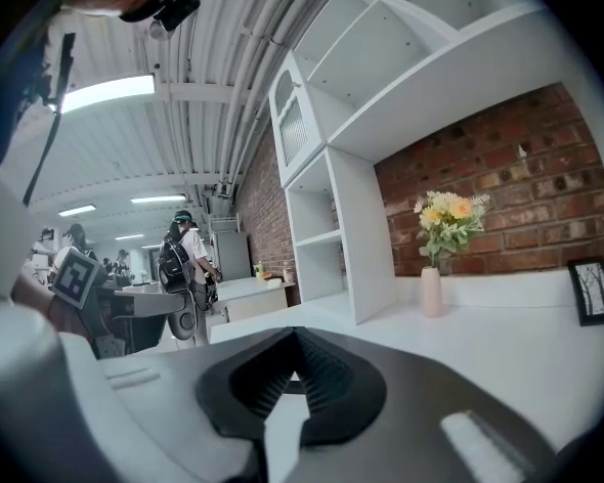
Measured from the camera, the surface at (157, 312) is 0.146 metres away.
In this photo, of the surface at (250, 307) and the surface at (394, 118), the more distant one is the surface at (250, 307).
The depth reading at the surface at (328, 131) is 0.414 metres.
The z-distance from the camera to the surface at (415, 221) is 0.484 metres.
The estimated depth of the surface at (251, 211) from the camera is 2.319 metres.
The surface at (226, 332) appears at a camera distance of 0.396 metres.
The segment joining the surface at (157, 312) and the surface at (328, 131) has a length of 0.575 metres.
